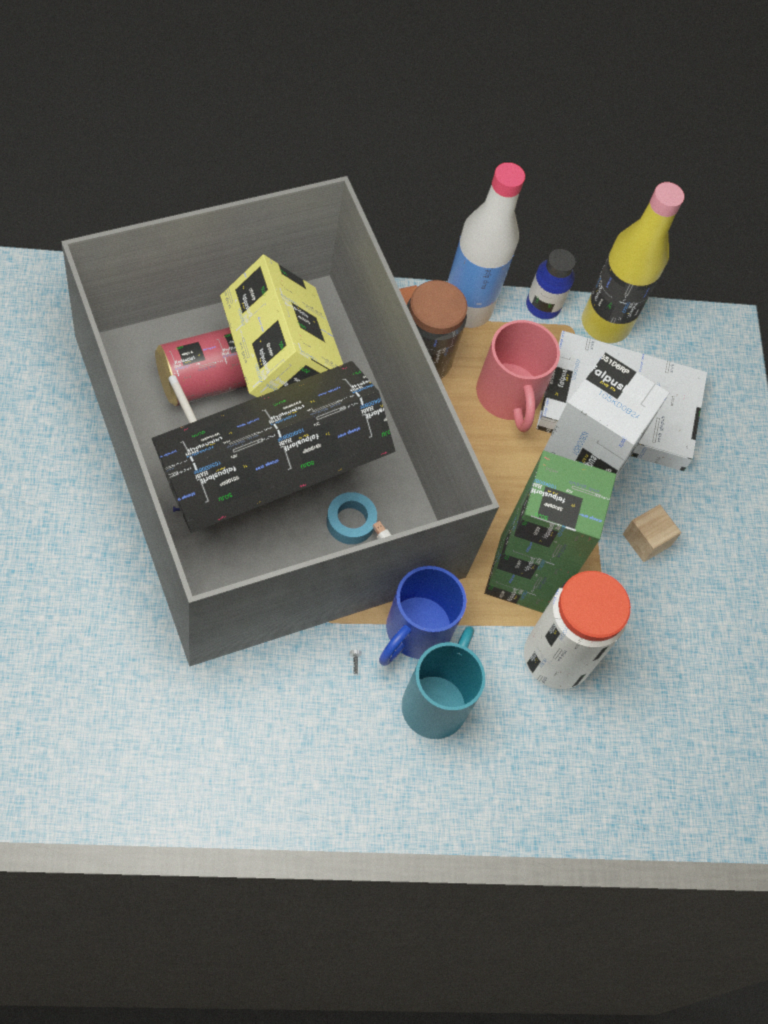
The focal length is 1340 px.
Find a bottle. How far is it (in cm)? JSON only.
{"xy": [551, 285], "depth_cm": 150.0}
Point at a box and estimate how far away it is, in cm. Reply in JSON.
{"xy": [278, 327], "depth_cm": 129.6}
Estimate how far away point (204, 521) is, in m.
1.235
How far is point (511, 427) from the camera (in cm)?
148.7
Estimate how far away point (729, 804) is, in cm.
133.1
